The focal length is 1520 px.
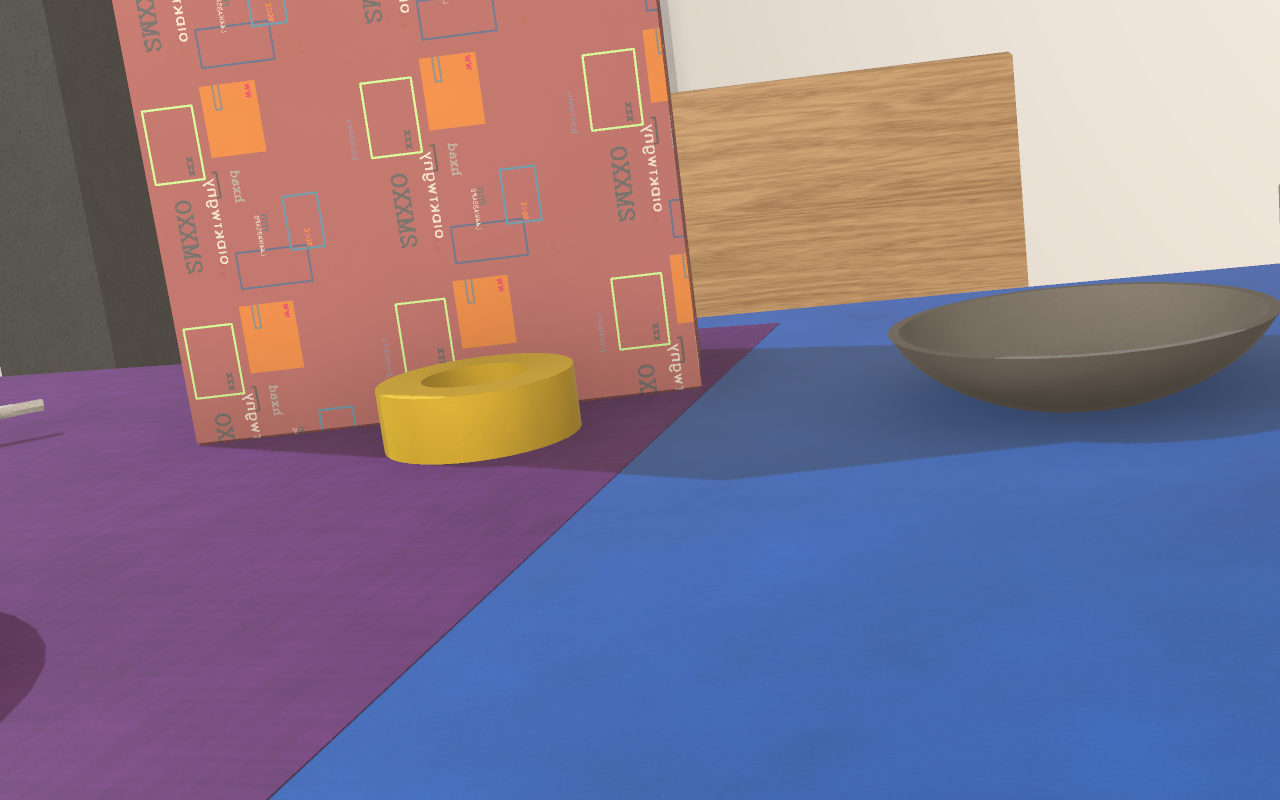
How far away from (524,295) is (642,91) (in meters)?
0.073

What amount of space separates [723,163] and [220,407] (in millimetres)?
1592

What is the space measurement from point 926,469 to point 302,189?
8.70 inches

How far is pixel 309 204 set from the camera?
474 mm

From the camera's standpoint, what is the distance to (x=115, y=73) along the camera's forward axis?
3362 mm

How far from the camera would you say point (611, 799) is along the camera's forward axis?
0.219m

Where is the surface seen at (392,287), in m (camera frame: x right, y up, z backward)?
(-0.078, 0.035, -0.479)

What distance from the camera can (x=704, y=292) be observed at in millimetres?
2075

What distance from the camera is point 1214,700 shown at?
226 millimetres

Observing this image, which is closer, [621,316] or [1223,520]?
[1223,520]

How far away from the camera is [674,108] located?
79.70 inches

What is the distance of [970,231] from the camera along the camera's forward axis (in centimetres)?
199.5

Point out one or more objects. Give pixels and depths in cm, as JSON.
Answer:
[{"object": "bowl", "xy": [1085, 332], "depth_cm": 45.3}]

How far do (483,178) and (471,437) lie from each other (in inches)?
3.61

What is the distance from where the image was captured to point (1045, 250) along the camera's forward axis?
13.583 feet

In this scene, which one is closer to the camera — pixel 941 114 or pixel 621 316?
pixel 621 316

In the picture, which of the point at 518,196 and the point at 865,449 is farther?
the point at 518,196

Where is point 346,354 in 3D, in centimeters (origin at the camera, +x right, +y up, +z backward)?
(-9.3, 1.4, -48.4)
